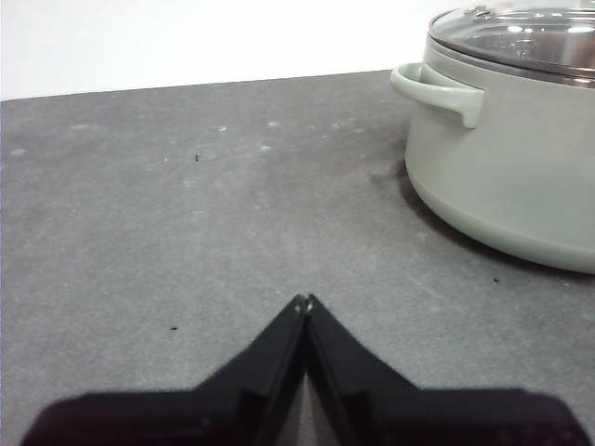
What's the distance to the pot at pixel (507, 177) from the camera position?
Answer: 10.3 inches.
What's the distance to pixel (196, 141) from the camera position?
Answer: 19.8 inches.
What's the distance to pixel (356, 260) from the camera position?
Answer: 12.4 inches.
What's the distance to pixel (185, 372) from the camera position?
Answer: 9.5 inches.
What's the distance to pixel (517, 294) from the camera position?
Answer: 11.2 inches.
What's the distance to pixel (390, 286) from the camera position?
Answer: 11.5 inches.
